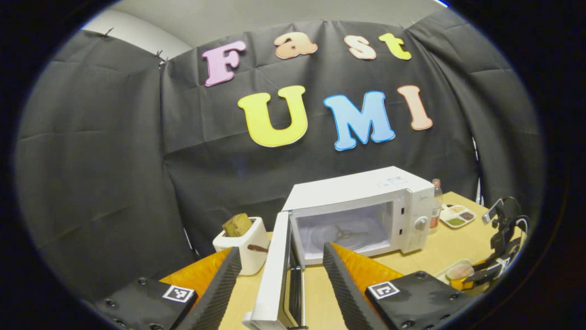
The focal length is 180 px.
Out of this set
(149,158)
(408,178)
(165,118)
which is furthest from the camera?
(165,118)

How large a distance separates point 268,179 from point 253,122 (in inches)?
13.07

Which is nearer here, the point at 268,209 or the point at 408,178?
the point at 408,178

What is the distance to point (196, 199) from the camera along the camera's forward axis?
82.0 centimetres

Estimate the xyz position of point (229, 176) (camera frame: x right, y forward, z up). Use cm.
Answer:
(-31.0, 83.2, -6.5)

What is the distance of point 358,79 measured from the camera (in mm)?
861

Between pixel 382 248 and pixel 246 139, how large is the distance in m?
0.78

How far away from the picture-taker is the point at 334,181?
0.68 meters

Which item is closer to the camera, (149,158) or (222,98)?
(149,158)

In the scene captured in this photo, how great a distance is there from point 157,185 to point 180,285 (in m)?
0.87

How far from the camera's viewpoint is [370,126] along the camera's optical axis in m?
0.88

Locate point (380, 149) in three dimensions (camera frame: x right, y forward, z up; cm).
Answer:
(47.3, 87.3, 9.3)

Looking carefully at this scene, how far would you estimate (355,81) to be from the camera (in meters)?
0.86

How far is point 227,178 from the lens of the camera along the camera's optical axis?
83.0 centimetres

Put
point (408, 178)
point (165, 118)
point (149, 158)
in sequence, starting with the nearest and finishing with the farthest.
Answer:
1. point (408, 178)
2. point (149, 158)
3. point (165, 118)

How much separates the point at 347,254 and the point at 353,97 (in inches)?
37.28

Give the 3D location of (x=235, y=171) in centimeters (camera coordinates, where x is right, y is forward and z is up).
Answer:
(-28.1, 83.5, -3.7)

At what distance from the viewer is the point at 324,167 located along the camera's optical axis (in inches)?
34.37

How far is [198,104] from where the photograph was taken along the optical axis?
835 millimetres

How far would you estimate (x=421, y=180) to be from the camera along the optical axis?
1.435ft

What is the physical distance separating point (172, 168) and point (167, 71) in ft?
2.54

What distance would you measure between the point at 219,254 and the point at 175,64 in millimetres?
1335

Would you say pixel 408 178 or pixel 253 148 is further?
pixel 253 148
